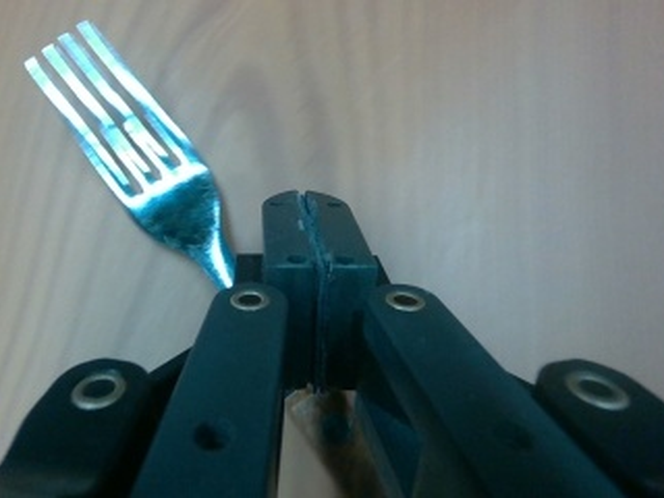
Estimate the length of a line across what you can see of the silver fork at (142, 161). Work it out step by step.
Real size ≈ 2.5 cm
Edges: (111, 186), (182, 132)
Apparent size = sqrt((182 - 111)^2 + (186 - 132)^2) = 89 px
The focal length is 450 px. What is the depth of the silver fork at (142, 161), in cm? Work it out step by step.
Depth = focal length * real size / apparent size = 450 * 2.5 / 89 = 12.6 cm
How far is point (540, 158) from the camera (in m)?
0.111
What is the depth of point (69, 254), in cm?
12.3
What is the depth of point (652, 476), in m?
0.048
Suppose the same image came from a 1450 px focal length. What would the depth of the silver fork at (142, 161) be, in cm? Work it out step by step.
Depth = focal length * real size / apparent size = 1450 * 2.5 / 89 = 40.7 cm
